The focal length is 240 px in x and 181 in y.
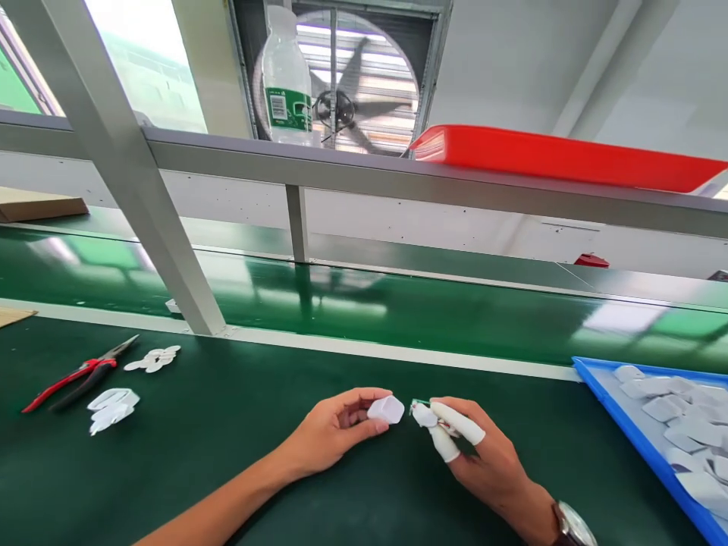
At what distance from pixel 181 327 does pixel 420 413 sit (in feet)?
1.775

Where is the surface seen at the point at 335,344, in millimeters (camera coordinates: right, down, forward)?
(-56, 196, 503)

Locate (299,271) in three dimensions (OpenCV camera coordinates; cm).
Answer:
(-23.7, -0.6, 94.9)

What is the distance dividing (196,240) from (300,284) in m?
0.415

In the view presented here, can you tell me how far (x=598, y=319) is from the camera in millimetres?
2677

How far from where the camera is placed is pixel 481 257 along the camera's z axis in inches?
43.89

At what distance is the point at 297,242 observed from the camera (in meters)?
0.852

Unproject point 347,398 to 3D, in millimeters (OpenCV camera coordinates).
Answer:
(-20, 216, 315)

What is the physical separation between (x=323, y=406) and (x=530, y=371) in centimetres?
40.3

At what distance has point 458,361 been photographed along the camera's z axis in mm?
429

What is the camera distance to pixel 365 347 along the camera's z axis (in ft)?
1.595

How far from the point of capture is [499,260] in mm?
1126

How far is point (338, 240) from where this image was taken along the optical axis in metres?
1.552

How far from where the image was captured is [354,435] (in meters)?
0.282

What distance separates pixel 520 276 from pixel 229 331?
1.268m

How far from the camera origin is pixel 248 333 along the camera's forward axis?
545 millimetres
